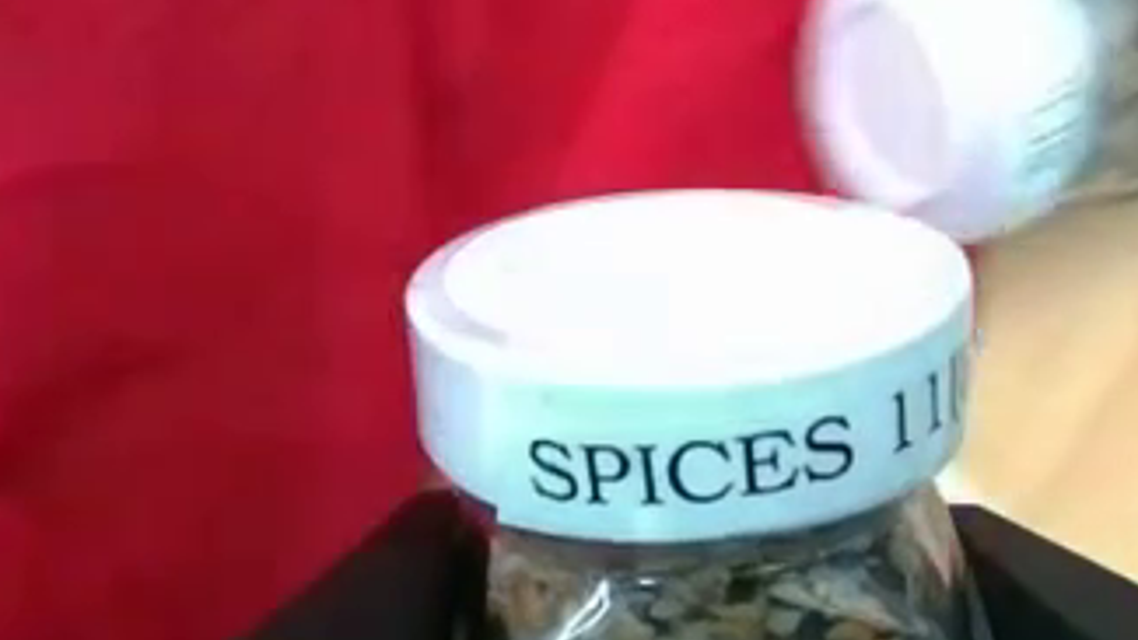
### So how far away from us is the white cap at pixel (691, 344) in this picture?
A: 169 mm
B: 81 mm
B: 81 mm

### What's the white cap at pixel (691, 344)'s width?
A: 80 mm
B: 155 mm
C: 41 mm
C: 41 mm

